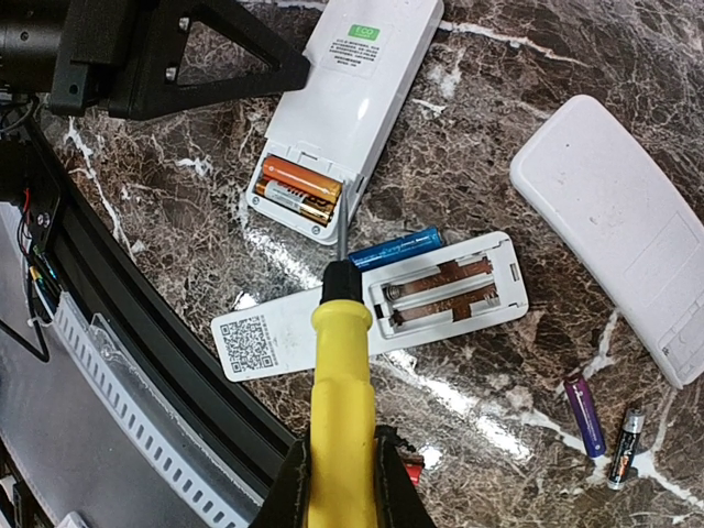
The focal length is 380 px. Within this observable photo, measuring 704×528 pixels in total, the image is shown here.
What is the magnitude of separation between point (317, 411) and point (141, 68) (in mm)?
132

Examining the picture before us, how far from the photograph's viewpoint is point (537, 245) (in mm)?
149

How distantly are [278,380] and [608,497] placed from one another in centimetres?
19.2

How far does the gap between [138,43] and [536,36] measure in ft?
0.57

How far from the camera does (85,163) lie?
0.26 meters

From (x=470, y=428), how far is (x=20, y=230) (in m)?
0.40

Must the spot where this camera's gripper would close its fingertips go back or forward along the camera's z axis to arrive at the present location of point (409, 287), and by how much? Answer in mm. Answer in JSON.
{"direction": "forward", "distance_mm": 66}

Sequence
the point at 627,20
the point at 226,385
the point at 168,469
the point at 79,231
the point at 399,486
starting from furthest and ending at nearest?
the point at 79,231
the point at 168,469
the point at 226,385
the point at 627,20
the point at 399,486

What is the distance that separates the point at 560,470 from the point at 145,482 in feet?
0.97

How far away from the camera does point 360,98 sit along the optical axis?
15.5 cm

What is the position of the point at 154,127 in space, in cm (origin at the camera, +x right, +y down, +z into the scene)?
(-12.7, -9.3, 22.3)

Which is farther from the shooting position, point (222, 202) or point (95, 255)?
point (95, 255)

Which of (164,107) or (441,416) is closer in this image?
(164,107)

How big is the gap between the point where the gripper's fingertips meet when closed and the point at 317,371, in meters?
0.03

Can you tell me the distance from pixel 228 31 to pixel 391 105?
0.08 metres

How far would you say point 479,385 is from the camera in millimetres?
160

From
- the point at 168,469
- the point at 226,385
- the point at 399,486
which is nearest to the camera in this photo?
the point at 399,486

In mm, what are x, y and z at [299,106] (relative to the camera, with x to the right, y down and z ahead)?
(-20, -74, 166)

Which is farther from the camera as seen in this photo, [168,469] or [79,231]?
[79,231]

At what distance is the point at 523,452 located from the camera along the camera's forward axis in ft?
0.50

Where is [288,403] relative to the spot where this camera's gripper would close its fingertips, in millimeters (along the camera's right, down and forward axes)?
(-29, 23, 101)

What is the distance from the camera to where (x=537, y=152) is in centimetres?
13.1

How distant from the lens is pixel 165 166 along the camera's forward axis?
0.22m

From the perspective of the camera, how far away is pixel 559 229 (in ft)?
0.43

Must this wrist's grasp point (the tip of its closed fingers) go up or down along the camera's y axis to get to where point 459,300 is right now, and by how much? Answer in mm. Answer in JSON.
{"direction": "up", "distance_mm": 37}

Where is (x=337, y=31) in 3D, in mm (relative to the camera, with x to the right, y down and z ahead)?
(-2, -111, 157)

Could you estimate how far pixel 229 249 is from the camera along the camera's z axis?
20.3 centimetres
